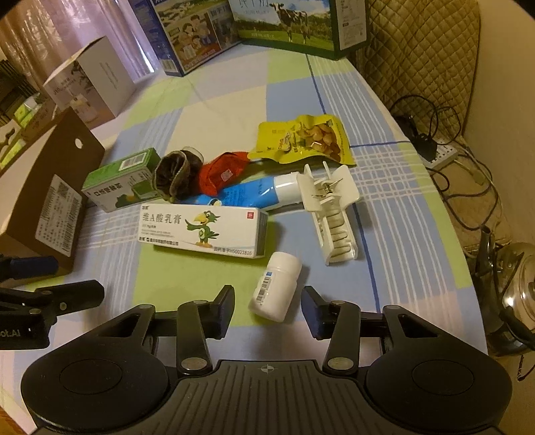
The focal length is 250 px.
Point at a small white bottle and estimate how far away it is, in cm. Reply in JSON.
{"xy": [275, 287], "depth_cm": 16.3}
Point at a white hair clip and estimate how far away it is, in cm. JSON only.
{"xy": [330, 214], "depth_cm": 17.5}
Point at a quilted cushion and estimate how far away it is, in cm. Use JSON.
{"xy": [415, 50], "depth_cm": 41.8}
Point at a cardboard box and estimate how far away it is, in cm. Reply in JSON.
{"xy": [56, 194], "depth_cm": 24.3}
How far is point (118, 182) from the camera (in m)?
0.244
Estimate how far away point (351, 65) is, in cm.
33.3
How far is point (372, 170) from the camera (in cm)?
22.7
